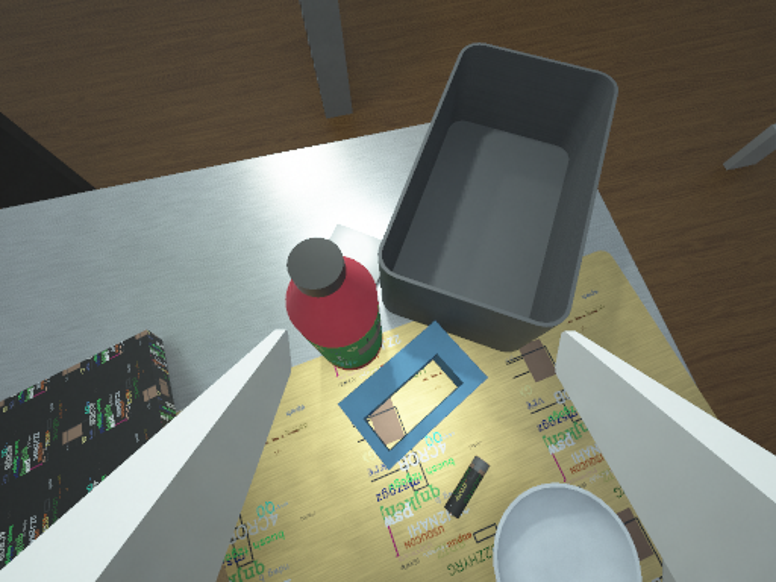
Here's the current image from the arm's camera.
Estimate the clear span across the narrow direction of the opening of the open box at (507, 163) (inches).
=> 6
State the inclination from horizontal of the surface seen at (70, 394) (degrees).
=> 16
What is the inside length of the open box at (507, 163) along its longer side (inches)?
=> 10
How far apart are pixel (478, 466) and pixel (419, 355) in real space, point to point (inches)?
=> 4
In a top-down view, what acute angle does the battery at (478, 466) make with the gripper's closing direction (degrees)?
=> 54
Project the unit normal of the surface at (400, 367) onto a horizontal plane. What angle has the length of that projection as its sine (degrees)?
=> 0
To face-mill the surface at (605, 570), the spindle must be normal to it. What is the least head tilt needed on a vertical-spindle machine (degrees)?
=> 41
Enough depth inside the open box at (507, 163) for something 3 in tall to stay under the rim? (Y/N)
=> Y.
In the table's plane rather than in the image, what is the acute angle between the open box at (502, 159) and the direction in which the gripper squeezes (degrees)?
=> 70
